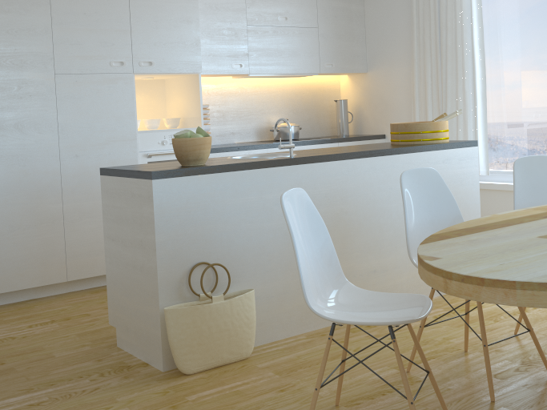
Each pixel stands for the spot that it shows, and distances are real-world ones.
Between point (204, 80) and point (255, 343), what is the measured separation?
3.10 m

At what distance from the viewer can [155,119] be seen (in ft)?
18.2

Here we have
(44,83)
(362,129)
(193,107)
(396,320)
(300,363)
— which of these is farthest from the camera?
(362,129)

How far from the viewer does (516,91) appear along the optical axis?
18.7 feet

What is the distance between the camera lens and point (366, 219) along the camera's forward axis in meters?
4.15

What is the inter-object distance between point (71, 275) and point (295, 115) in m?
2.84

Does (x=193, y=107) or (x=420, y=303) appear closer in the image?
(x=420, y=303)

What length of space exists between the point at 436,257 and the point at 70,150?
3342mm

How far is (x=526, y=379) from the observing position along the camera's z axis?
125 inches

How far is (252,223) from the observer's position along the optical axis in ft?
12.0

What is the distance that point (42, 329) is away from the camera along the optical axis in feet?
13.7

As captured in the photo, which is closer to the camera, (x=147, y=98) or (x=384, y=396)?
(x=384, y=396)

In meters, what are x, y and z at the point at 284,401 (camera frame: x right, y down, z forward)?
(0.04, 0.81, 3.01)

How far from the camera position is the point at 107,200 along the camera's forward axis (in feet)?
12.2

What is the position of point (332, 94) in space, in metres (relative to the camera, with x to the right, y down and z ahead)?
(0.60, -1.12, 7.11)

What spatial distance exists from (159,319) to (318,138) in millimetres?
3648

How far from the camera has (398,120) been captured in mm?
6604

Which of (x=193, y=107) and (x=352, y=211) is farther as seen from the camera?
(x=193, y=107)

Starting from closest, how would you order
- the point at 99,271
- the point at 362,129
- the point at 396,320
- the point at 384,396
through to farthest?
the point at 396,320 < the point at 384,396 < the point at 99,271 < the point at 362,129

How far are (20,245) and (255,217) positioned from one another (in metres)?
1.94

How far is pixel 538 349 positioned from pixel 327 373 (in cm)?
92

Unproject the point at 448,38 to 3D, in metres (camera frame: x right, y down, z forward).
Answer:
(1.46, -1.39, 5.92)

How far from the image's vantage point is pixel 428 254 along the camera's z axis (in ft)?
7.36
